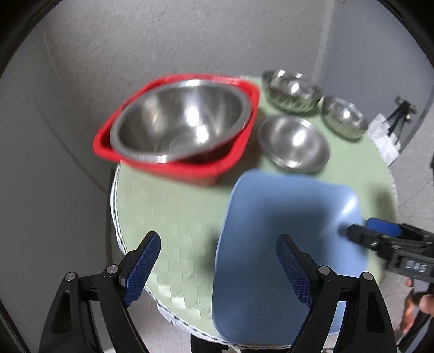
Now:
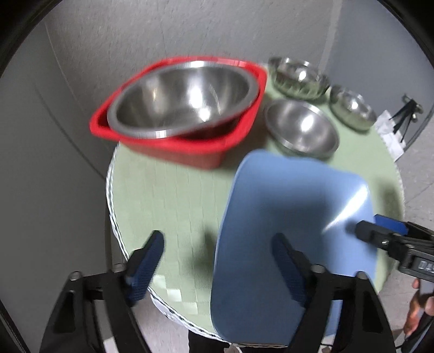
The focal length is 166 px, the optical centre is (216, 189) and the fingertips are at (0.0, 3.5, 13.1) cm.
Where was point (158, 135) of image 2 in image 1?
[160, 160]
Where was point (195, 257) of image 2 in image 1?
[197, 267]
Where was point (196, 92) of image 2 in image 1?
[193, 111]
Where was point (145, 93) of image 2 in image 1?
[144, 113]
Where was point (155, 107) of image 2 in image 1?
[154, 127]
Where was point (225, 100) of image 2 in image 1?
[220, 119]
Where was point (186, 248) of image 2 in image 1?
[188, 259]
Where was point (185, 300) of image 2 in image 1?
[188, 307]
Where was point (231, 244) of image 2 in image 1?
[230, 252]
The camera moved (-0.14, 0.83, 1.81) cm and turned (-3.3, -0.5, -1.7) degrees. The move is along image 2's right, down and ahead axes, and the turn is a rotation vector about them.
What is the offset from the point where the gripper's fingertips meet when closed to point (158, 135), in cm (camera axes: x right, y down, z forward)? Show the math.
In image 1: (160, 160)
Lens distortion: too large to triangulate
Depth ≈ 15.2 cm
Right of the camera ≈ -5.7 cm
Down from the camera ≈ -5.4 cm
Offset = (right, down, depth) - fingertips = (-5.7, -5.4, 15.2) - (0.0, 3.5, 13.1) = (-5.7, -8.9, 2.1) cm
Between the fingers? no
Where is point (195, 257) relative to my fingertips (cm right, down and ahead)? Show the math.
In image 1: (197, 267)
Lens distortion: small
Without the rotation = (197, 267) rotated by (3.3, 0.5, 1.7) degrees = (197, 255)
Disparity in x = 197 - 195 = 2 px, too small to triangulate
Depth ≈ 17.1 cm
Right of the camera ≈ -2.2 cm
Down from the camera ≈ 7.5 cm
Offset = (right, down, depth) - fingertips = (-2.2, 7.5, 17.1) - (0.0, 3.5, 13.1) = (-2.2, 4.0, 4.0) cm
Between the fingers? no
